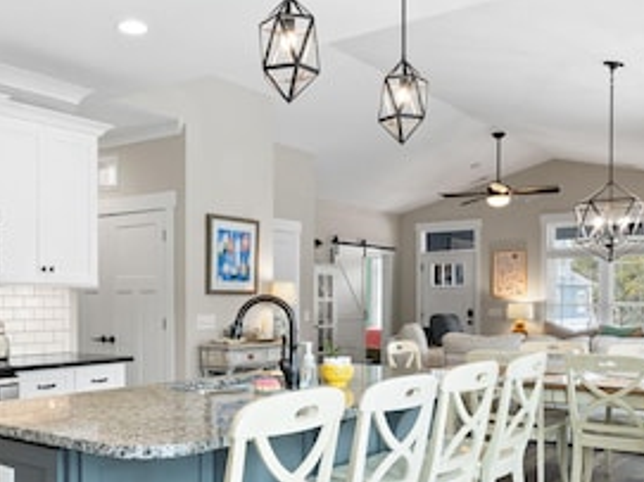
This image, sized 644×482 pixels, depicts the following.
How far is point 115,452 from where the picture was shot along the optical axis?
1710mm

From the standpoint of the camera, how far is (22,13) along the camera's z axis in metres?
3.82

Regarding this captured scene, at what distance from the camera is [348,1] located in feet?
12.6

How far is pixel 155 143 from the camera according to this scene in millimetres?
6108

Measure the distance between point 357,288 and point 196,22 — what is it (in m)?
8.31

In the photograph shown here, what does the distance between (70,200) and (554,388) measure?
3219mm

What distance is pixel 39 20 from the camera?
392 cm

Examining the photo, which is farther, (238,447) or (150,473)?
(150,473)

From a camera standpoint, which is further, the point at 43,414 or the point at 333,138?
the point at 333,138

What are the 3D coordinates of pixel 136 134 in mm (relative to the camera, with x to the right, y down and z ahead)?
(-1480, -835, 6119)

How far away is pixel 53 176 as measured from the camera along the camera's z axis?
466cm

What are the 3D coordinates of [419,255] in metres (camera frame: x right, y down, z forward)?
(1.62, 0.27, 13.37)

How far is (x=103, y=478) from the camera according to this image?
1957 millimetres

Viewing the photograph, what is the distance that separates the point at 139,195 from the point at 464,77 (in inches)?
124

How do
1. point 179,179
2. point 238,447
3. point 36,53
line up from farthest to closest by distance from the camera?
point 179,179 > point 36,53 > point 238,447

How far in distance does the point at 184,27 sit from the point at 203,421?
8.47 feet

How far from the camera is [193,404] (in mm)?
2439

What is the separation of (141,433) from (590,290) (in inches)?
439

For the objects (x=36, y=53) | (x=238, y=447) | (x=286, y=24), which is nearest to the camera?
(x=238, y=447)

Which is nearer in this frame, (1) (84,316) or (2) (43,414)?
(2) (43,414)

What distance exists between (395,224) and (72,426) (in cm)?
1160

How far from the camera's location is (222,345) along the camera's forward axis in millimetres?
5888

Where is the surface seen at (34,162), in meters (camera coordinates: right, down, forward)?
(-1.72, -0.46, 4.54)
